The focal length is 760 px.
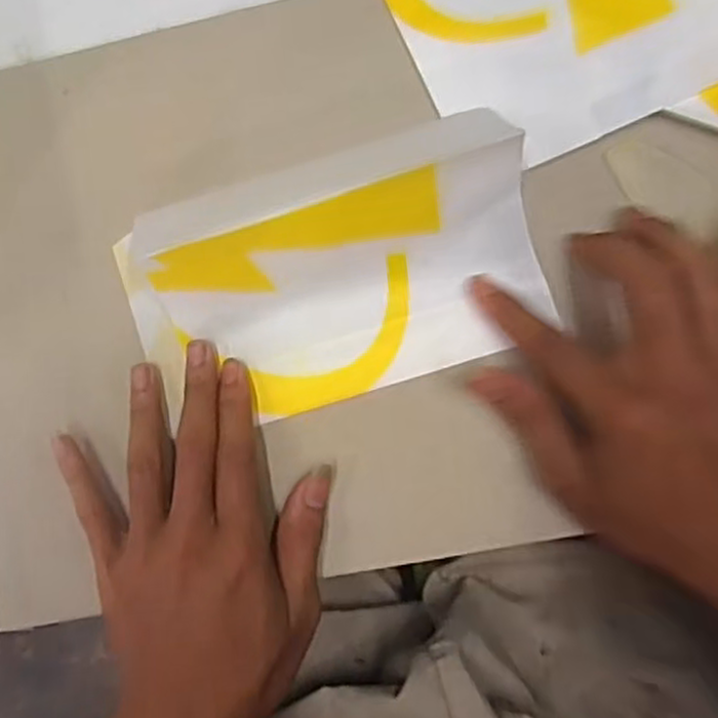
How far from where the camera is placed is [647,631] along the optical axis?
0.473m

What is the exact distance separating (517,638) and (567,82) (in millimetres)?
320

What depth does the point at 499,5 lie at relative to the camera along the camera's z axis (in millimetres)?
376

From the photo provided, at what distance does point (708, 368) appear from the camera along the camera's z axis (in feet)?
1.111

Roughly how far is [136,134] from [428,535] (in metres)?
0.245

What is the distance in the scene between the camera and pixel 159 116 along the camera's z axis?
1.210 ft

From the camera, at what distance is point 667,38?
36.8cm

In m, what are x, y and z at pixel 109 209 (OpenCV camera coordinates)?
(-0.131, -0.078, 0.369)

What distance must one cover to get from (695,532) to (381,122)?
0.735 ft

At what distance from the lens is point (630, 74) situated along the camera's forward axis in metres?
0.371

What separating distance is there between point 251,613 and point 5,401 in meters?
0.163

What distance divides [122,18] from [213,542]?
10.66 inches

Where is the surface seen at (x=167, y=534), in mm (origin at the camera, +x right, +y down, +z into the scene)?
(-90, 79, 348)

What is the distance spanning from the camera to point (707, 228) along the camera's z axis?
1.283ft

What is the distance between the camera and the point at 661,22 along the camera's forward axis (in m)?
0.368

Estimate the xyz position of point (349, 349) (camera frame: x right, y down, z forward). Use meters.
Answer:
(-0.008, -0.007, 0.380)

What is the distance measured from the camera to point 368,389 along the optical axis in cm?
38.3
